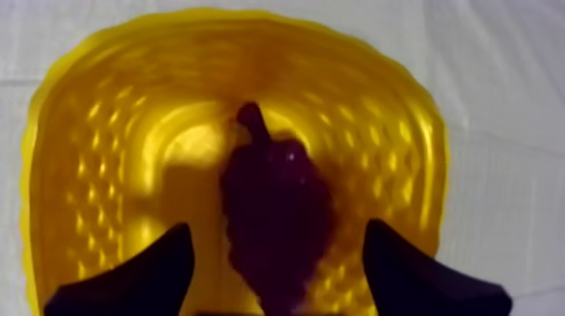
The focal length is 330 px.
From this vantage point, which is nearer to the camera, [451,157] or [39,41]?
[39,41]

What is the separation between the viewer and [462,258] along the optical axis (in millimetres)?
265

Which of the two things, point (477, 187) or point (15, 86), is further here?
point (477, 187)

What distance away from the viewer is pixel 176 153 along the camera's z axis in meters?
0.202

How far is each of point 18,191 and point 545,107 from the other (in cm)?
51.4

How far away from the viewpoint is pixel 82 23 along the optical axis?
19.2 centimetres

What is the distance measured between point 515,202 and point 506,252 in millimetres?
54

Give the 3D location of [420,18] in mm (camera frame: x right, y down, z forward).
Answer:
(110, -120, 245)

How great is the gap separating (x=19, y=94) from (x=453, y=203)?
0.369 metres

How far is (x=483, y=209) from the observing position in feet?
0.878

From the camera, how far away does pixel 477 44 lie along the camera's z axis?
25.9 cm

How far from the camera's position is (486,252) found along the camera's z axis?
0.893 feet

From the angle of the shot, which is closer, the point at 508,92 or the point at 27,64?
the point at 27,64

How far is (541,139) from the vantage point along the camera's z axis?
28.4cm

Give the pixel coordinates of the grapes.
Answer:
[273, 202]

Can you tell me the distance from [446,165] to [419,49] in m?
0.101

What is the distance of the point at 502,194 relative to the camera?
0.894 ft

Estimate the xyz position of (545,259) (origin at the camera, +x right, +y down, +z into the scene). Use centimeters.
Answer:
(31.1, 12.3, 29.8)
